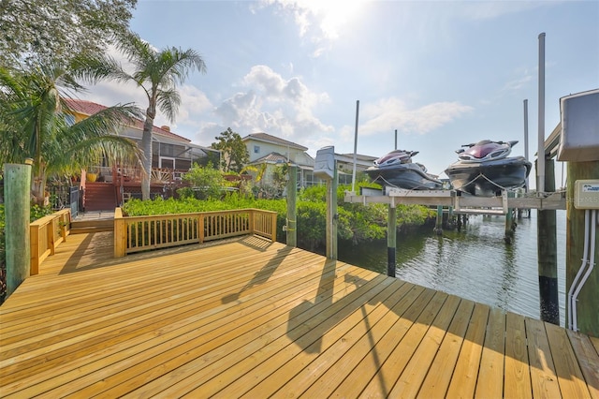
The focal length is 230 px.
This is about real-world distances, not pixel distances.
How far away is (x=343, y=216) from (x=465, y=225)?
50.0 ft

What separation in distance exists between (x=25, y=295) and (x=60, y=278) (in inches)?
23.9

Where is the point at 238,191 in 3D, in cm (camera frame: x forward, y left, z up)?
(1396, 366, 48)

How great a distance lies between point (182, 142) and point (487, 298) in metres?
20.4

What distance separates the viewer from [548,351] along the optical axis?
210 cm

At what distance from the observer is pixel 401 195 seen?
4805 millimetres

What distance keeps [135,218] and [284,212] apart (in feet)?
17.1

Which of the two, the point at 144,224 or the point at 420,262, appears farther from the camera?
the point at 420,262

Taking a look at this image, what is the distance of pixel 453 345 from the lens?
219cm

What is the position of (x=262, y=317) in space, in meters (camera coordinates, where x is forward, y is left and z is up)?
(2.60, 0.41, -1.32)

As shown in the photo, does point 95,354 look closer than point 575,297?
Yes

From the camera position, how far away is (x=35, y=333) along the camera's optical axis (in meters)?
2.23

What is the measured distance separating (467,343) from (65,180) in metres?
14.6

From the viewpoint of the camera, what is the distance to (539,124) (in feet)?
9.64

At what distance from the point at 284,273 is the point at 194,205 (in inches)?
214

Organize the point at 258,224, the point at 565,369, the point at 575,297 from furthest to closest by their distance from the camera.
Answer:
the point at 258,224 → the point at 575,297 → the point at 565,369

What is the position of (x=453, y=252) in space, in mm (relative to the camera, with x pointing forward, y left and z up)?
(10984, -7241, -2487)

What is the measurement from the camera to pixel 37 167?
5.18 meters

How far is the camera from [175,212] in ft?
21.3

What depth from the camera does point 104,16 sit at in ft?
21.7

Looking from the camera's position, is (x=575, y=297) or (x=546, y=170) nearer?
(x=575, y=297)

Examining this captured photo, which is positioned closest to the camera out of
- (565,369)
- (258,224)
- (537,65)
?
(565,369)

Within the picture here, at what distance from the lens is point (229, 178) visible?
1510 cm
